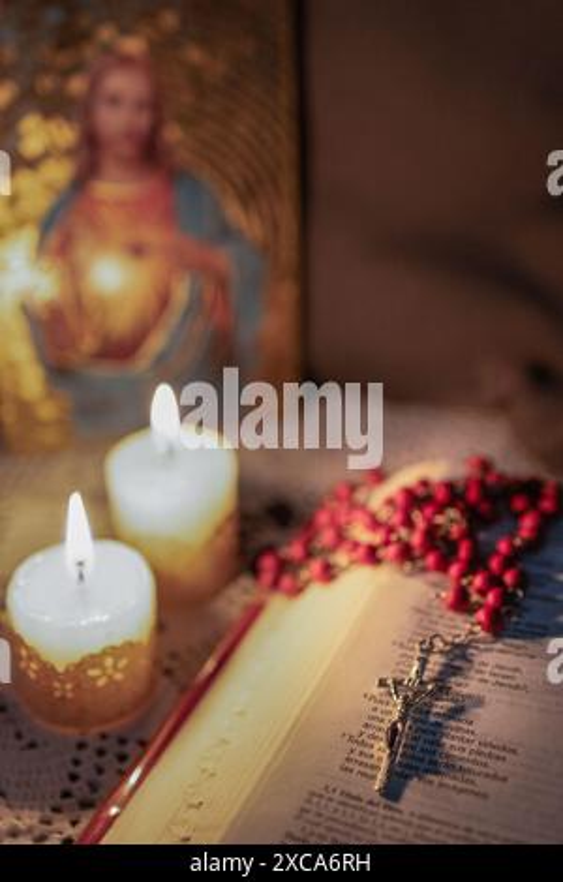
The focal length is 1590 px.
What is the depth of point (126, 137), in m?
0.581
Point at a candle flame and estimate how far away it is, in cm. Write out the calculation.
Position in the image: (77, 539)
Endpoints: (76, 494), (81, 580)
Span in pixels = sqrt((81 - 76)^2 + (580 - 494)^2) = 86 px
Physical span: about 2.7 cm
Depth = focal length * physical span / span in pixels = 1590 * 2.7 / 86 = 49.9 cm
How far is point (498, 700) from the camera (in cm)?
47.1
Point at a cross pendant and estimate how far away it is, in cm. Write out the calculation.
Position in the image: (404, 710)
Endpoints: (378, 792), (426, 640)
Span in pixels = sqrt((426 - 378)^2 + (792 - 640)^2) = 159 px
Physical span: about 4.8 cm
Depth = focal length * physical span / span in pixels = 1590 * 4.8 / 159 = 48.0 cm
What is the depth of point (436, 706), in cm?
47.2
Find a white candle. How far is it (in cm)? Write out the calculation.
Position in the image: (177, 501)
Endpoints: (156, 391), (201, 597)
Span in pixels = sqrt((201 - 156)^2 + (597 - 391)^2) = 211 px
Physical span: about 7.2 cm
Depth = focal length * physical span / span in pixels = 1590 * 7.2 / 211 = 54.3 cm
